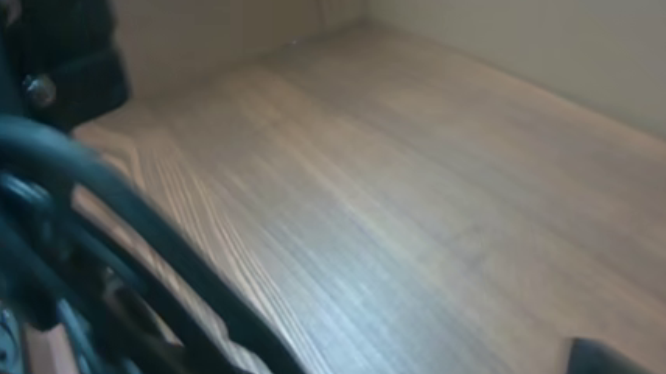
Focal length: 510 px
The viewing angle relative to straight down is 52 degrees.
